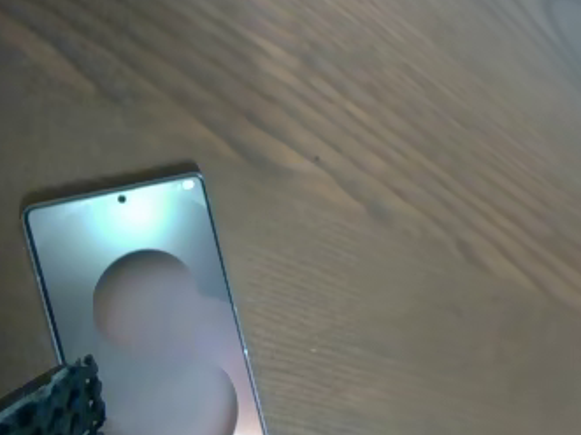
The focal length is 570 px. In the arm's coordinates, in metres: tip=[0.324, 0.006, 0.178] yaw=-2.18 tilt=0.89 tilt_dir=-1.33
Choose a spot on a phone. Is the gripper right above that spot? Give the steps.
Phone: pixel (158, 348)
Spot straight below the gripper: (83, 336)
Error right in the picture ≈ 0.031 m
Error up in the picture ≈ -0.005 m
Picture right, in the arm's axes = (cos(yaw), sin(yaw)) = (cos(-2.18), sin(-2.18)) = (-0.572, -0.820)
Picture up, in the arm's axes = (-sin(yaw), cos(yaw)) = (0.820, -0.572)
Move = error right × picture right + error up × picture up = 0.031 × (-0.572, -0.820) + (-0.005) × (0.820, -0.572) = (-0.022, -0.023) m
New position = tip + move = (0.324, 0.006) + (-0.022, -0.023) = (0.302, -0.017) m
Distance to move = √((-0.022)² + (-0.023)²) = 0.032 m
Lined up (within 0.02 m)? 0.032 ≥ 0.02, so no
